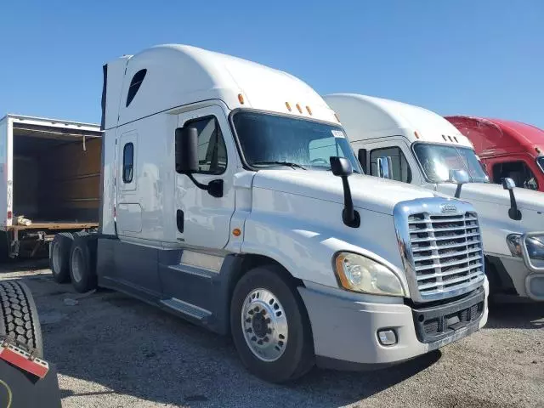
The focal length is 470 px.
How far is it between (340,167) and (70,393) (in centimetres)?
287

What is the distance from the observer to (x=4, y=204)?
9562 mm

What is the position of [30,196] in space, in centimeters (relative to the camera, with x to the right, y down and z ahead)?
(-704, -21, 1373)

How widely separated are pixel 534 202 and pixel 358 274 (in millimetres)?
3629

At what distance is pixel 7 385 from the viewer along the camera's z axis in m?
2.43

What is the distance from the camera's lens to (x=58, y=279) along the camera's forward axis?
859 centimetres

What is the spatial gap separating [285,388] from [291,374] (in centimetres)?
20

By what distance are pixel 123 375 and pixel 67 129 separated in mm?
7796

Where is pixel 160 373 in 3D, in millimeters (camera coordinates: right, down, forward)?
(-1014, 1539, 4281)

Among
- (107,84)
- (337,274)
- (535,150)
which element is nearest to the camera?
(337,274)

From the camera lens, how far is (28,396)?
97.7 inches

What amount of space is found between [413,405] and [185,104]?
377 centimetres

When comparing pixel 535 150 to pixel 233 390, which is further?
pixel 535 150

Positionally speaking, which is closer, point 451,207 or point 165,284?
point 451,207

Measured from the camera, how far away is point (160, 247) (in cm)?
572

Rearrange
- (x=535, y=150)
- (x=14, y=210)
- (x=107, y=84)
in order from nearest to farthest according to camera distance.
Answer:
(x=107, y=84), (x=535, y=150), (x=14, y=210)

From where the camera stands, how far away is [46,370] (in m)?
2.54

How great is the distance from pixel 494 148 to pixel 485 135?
13.6 inches

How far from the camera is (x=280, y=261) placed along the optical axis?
3.91 m

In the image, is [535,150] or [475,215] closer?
[475,215]

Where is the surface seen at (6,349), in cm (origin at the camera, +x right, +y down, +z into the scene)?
(-140, 77, 249)

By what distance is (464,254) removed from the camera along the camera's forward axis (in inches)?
163

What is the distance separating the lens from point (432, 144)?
7.43 meters
